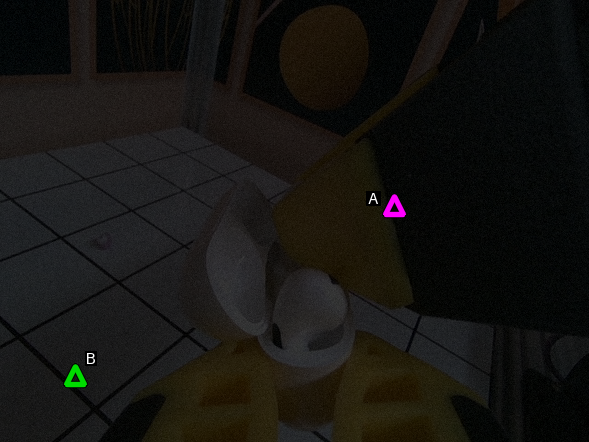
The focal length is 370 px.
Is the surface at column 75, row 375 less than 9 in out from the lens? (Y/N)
N

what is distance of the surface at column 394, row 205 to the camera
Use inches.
2.5 in

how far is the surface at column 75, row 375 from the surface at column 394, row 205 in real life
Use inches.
13.2 in

